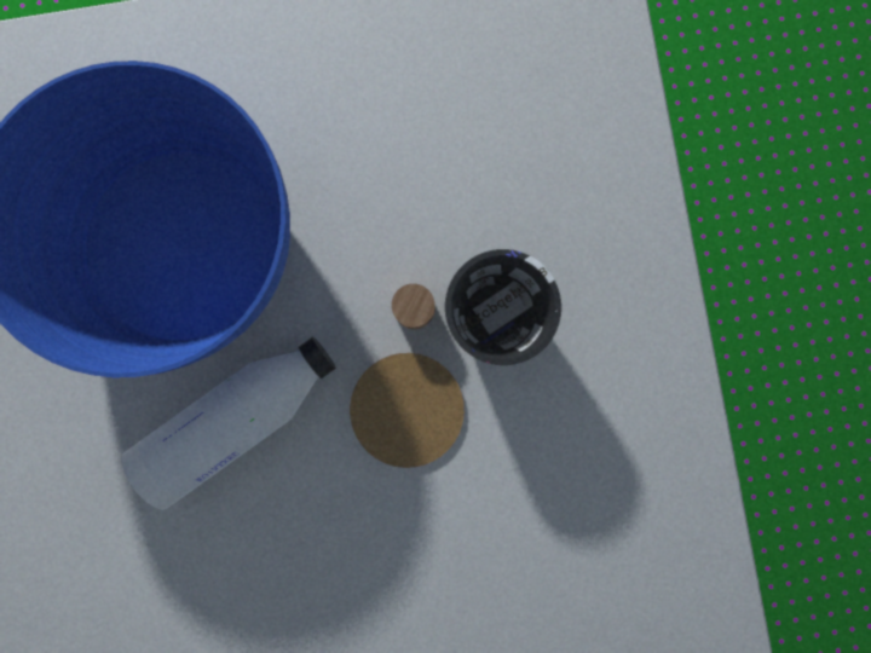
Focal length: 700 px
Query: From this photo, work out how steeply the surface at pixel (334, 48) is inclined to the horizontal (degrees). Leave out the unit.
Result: 0
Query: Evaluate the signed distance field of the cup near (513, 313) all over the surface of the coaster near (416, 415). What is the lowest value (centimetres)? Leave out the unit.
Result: 2.8
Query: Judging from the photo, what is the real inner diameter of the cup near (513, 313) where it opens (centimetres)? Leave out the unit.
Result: 7.1
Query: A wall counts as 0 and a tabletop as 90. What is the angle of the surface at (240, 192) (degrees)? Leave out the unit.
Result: 90
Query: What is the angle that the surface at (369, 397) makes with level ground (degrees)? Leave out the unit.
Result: 0
